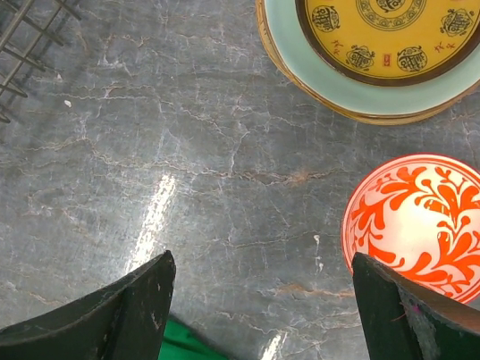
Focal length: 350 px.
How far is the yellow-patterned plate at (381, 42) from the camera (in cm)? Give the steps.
Actual size: about 12.7 cm
Edges: (309, 42), (478, 42)
Size in the image = 478 - 309 = 169 px
Distance from the camera = focal length * actual size / size in the image = 350 * 12.7 / 169 = 26.3 cm
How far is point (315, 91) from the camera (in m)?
0.275
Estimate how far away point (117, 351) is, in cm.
9.2
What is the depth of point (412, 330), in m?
0.090
